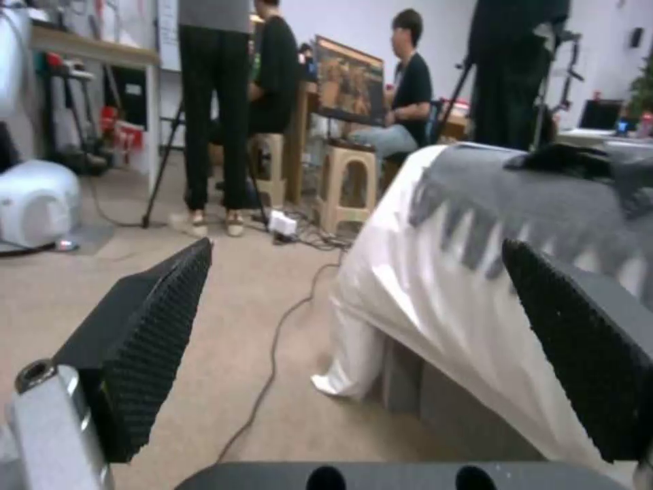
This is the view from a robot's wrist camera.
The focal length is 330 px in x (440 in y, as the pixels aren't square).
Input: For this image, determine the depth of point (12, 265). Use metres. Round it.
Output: 1.25 metres.
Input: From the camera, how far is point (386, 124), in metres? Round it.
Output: 2.39 metres.
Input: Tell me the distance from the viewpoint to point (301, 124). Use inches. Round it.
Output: 100 inches.
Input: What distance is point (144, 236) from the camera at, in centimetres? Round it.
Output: 167 centimetres.
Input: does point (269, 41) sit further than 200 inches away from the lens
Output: No.
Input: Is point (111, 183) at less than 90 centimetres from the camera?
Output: No.
